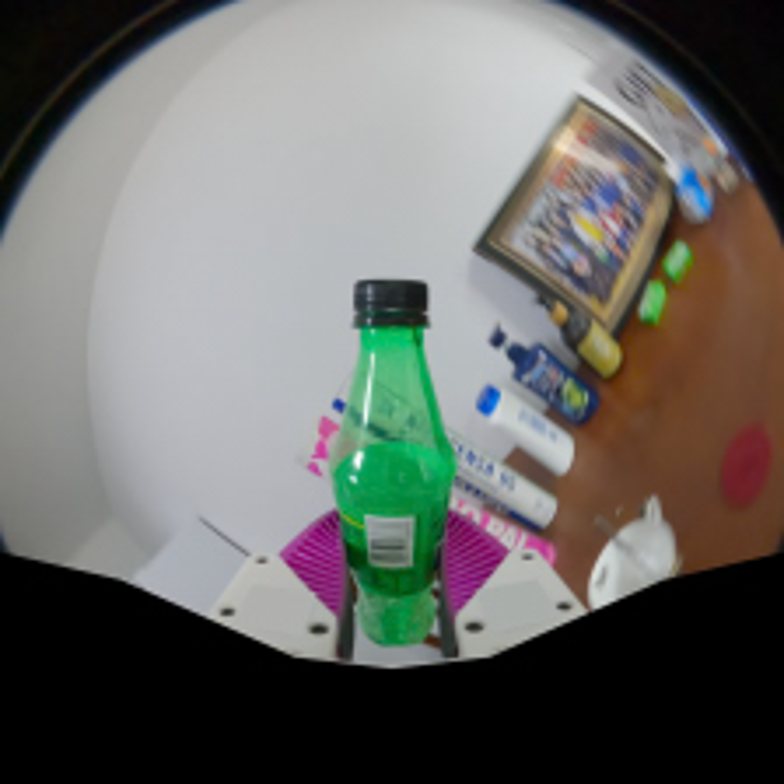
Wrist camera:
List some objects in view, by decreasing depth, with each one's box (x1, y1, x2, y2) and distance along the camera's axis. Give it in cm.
blue object: [476, 385, 500, 416], 47.2 cm
blue object: [508, 343, 598, 424], 46.3 cm
white bottle: [476, 385, 574, 476], 46.3 cm
yellow bottle: [542, 301, 623, 378], 45.0 cm

